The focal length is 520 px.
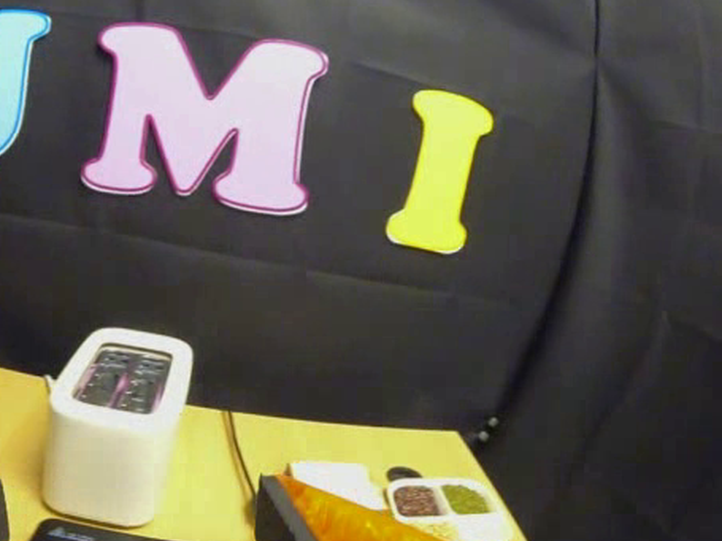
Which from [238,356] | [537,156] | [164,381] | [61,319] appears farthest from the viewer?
[537,156]

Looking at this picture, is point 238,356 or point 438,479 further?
point 238,356

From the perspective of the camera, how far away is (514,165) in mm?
995

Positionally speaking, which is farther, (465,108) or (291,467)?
(465,108)

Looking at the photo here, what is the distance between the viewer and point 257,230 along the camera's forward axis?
83.7 cm

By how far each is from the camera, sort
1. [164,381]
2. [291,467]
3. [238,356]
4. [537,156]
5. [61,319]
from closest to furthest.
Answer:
[164,381]
[291,467]
[61,319]
[238,356]
[537,156]

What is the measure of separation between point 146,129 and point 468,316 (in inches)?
28.26

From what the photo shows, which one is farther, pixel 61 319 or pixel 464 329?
pixel 464 329

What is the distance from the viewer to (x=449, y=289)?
987 millimetres

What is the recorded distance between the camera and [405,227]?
0.928 m

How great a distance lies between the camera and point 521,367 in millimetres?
1107

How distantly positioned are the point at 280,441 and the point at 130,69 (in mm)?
699

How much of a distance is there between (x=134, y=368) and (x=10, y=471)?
0.216 m

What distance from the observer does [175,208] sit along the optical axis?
30.87 inches

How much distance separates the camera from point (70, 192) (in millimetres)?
717

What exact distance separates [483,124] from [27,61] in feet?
2.752

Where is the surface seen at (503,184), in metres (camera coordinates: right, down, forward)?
(0.300, -0.181, 0.991)

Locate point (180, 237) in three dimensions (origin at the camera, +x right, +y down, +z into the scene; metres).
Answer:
(-0.294, -0.062, 0.796)

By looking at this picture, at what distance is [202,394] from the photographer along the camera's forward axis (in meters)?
0.866

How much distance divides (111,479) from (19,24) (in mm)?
803

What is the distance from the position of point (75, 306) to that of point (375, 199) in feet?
1.848

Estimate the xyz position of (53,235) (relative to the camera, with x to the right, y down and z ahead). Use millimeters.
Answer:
(-496, -66, 721)

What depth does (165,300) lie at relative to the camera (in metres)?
0.810
